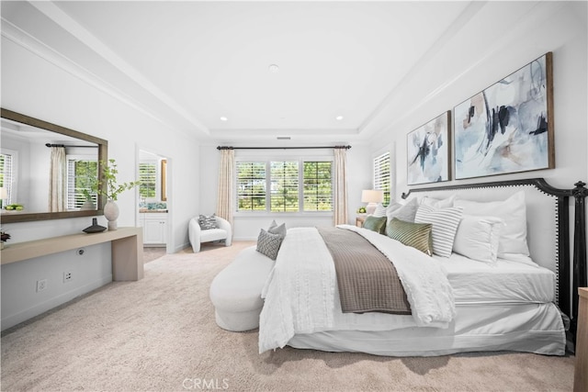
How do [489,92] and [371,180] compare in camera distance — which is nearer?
[489,92]

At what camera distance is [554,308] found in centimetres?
160

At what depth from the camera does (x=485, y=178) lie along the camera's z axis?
2322mm

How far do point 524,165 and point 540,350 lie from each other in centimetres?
142

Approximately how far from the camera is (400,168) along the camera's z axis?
414 cm

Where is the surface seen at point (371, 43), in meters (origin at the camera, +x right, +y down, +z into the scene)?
(0.77, -1.52, 2.23)

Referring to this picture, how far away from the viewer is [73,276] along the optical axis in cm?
254

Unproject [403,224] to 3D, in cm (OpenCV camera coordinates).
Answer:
(115, 30, 234)

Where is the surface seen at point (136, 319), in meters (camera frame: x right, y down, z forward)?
(-1.48, 1.16, 2.10)

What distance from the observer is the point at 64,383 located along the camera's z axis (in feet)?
4.57

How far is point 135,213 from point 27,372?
230cm

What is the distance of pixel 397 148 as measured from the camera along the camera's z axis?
4258 millimetres

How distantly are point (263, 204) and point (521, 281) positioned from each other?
496 centimetres

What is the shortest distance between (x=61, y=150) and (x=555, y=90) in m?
4.60

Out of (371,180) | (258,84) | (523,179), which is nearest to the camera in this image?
(523,179)

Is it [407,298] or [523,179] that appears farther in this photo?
[523,179]

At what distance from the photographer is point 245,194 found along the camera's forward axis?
592 cm

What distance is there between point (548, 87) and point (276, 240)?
272 cm

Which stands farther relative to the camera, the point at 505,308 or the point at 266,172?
the point at 266,172

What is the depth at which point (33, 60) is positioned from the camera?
2.13 m

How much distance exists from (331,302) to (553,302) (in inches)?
65.1

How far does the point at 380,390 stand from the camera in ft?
4.43

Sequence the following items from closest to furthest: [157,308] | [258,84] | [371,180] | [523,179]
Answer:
[523,179] → [157,308] → [258,84] → [371,180]
